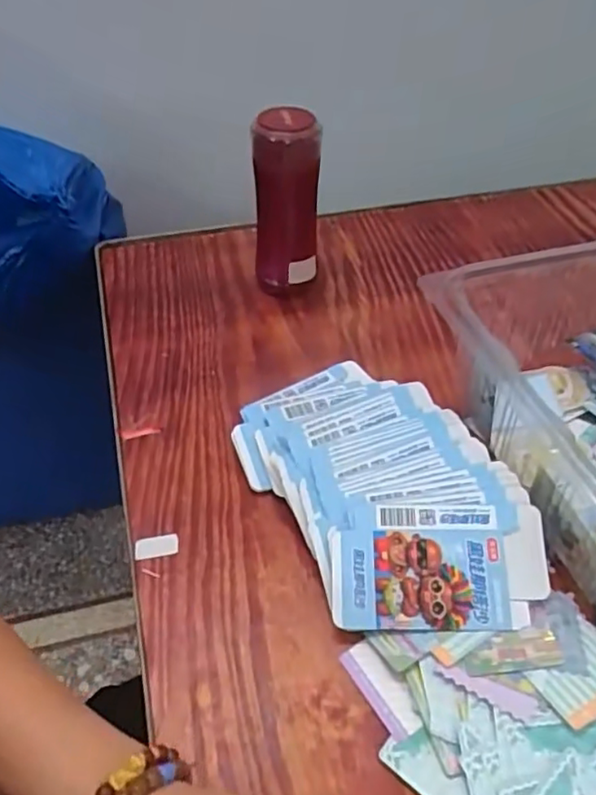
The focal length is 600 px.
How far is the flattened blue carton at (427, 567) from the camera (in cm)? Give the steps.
Endpoints: (330, 598), (547, 568)
True size ≈ 15.3 cm
Size in pixels = √((547 - 330)² + (598 - 568)²) = 219 px
Distance = focal length · true size / size in pixels = 600 · 15.3 / 219 = 41.9 cm
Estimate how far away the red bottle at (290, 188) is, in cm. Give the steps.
Endpoints: (286, 106), (286, 289)
True size ≈ 19.1 cm
Size in pixels = 289 - 106 = 183 px
Distance = focal length · true size / size in pixels = 600 · 19.1 / 183 = 62.6 cm
